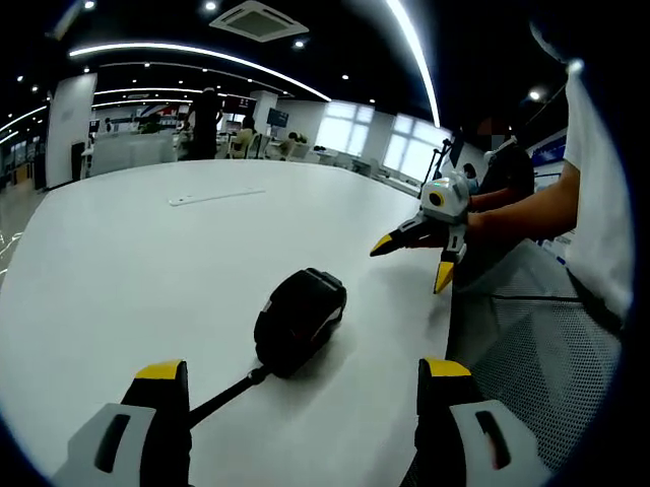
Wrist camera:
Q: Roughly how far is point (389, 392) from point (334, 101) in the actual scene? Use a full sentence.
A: From point (389, 392) to point (334, 101) it is 284.7 inches.
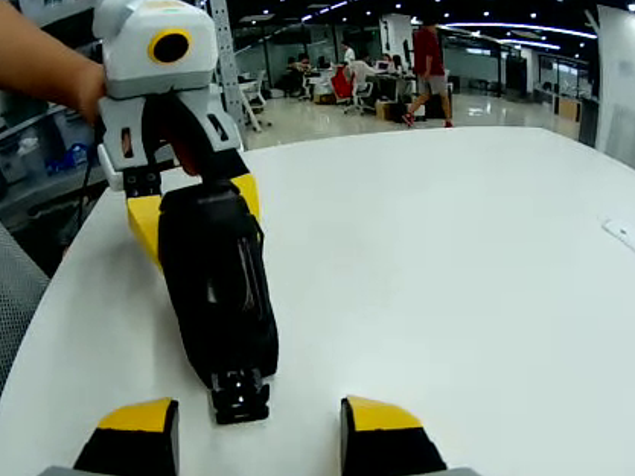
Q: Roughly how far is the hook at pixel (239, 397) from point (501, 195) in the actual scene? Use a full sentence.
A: From the hook at pixel (239, 397) to point (501, 195) it is 13.9 inches.
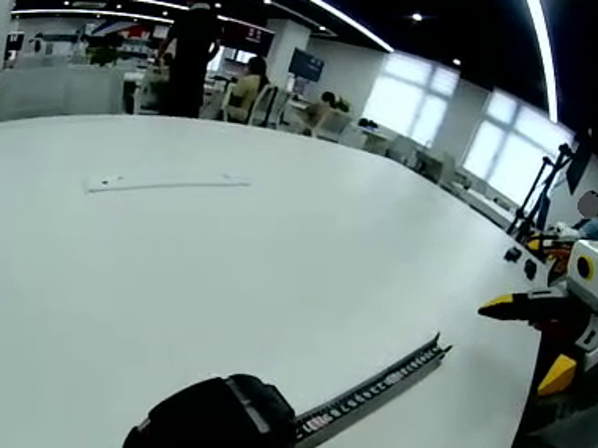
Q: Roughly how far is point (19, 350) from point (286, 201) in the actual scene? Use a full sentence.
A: From point (19, 350) to point (286, 201) it is 18.1 inches.
